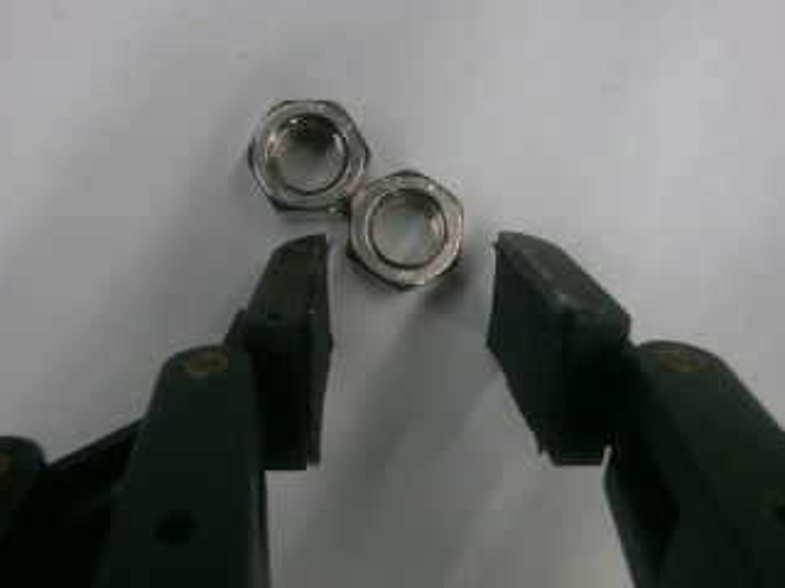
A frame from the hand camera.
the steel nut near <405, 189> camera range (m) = 0.098
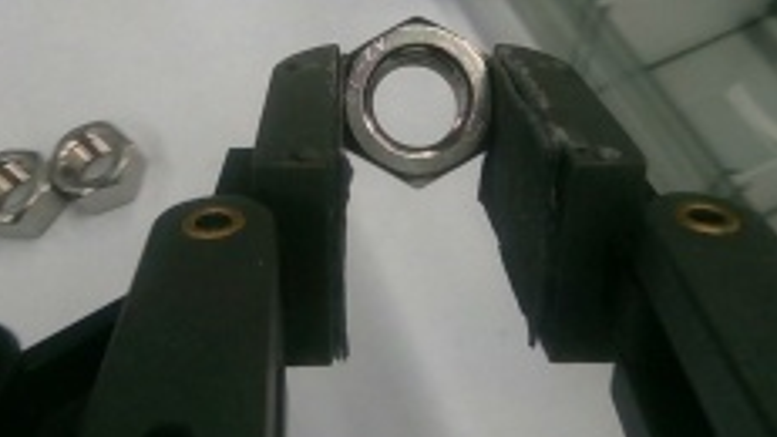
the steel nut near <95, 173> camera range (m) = 0.186
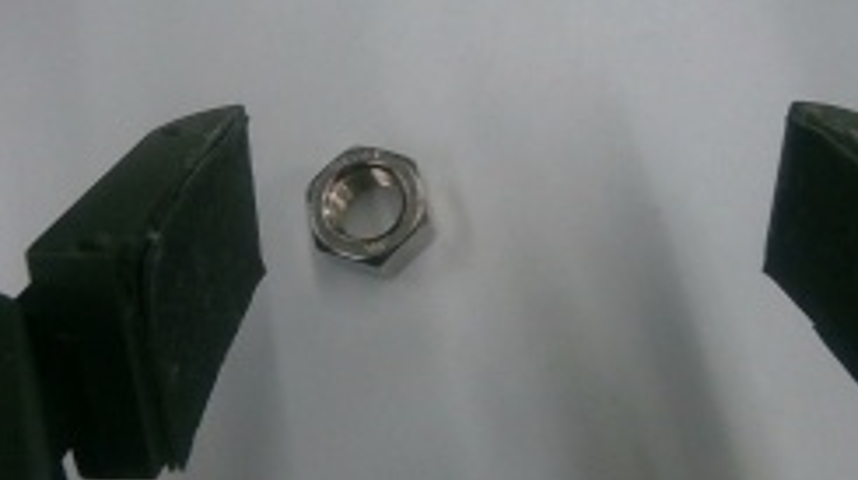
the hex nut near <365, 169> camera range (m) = 0.137
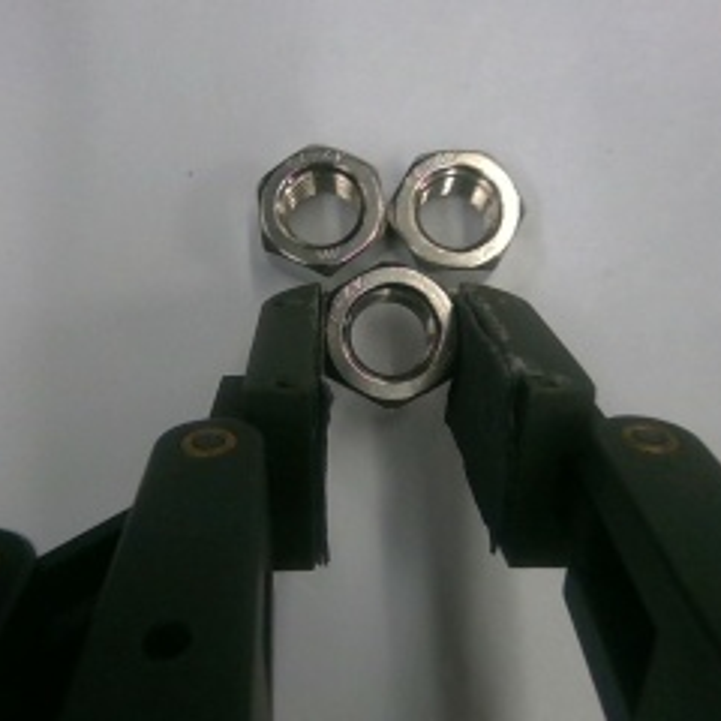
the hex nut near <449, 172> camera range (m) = 0.109
